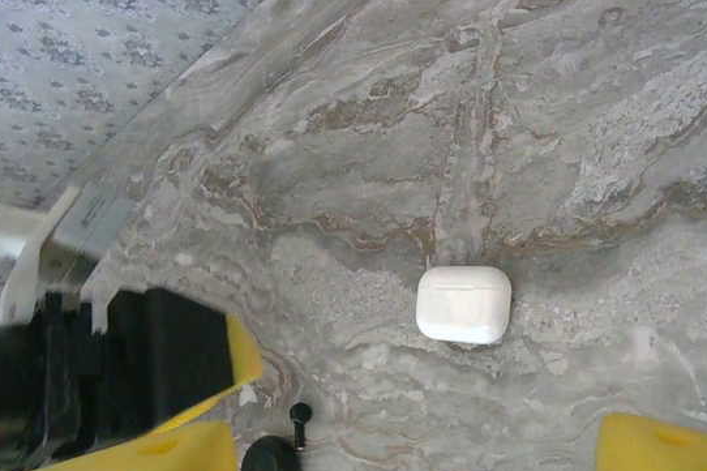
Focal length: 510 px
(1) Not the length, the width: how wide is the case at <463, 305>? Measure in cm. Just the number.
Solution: 5.7
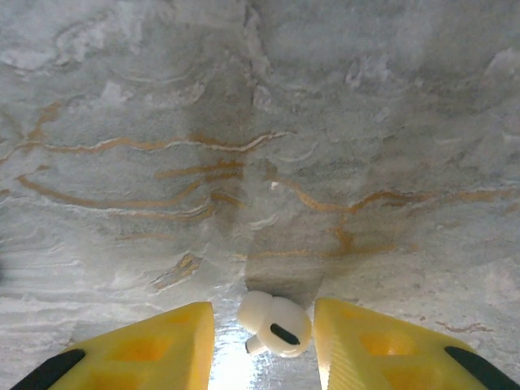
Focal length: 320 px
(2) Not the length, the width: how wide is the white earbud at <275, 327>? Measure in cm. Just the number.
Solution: 1.6
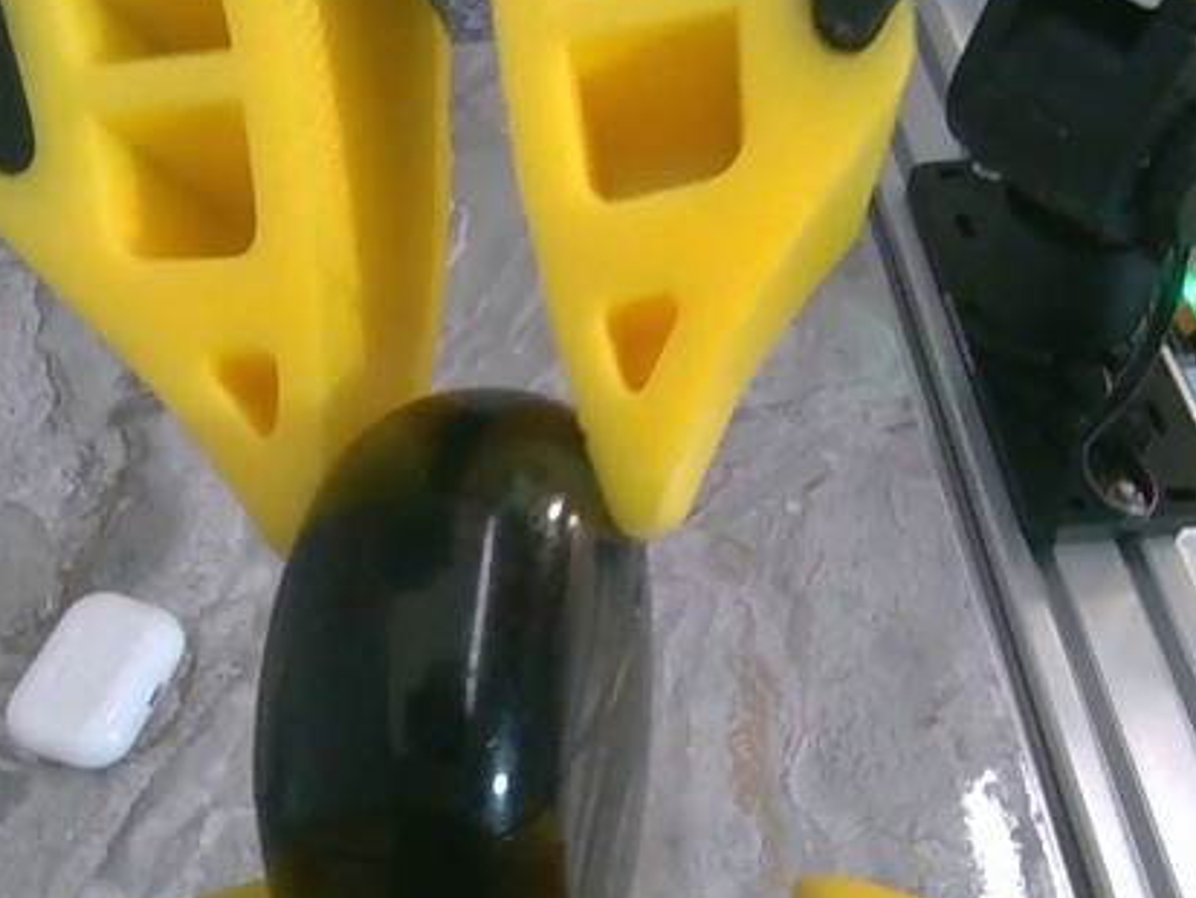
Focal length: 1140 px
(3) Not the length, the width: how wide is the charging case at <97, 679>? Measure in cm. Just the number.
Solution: 4.2
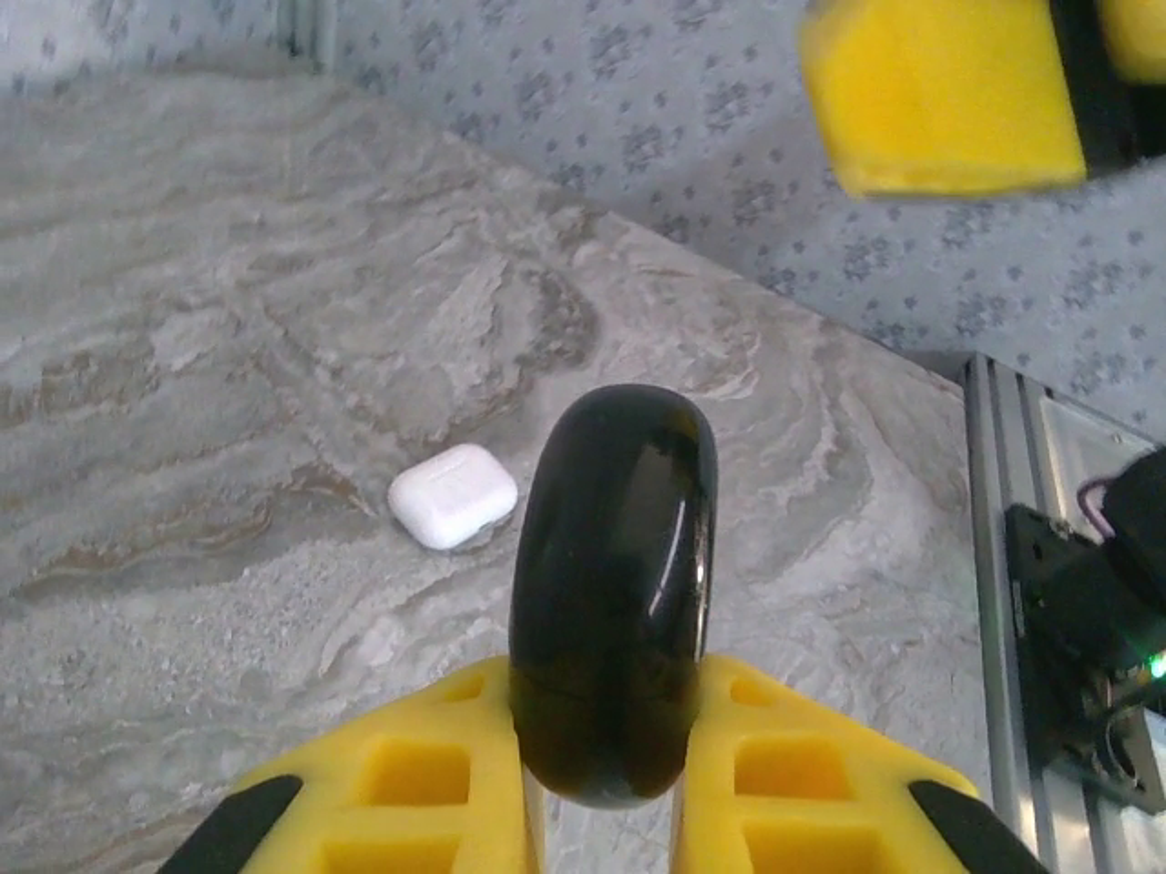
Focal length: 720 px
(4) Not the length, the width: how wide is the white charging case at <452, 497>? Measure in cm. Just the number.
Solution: 5.8
